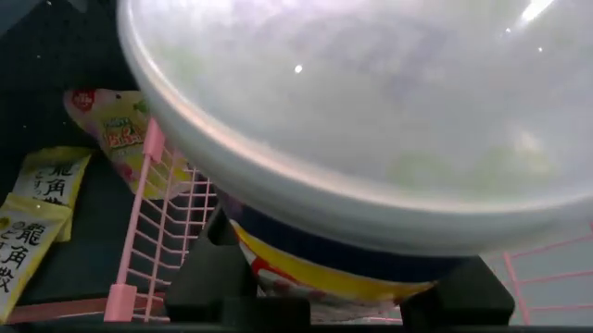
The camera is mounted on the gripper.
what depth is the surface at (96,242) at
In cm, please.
about 53.6 centimeters

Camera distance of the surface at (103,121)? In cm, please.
about 45.9 centimeters

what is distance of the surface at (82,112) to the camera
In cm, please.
about 45.4 centimeters

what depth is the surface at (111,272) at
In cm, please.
about 51.2 centimeters

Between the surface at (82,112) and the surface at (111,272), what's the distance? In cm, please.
about 26.6 centimeters

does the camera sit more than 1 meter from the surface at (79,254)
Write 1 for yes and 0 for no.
0

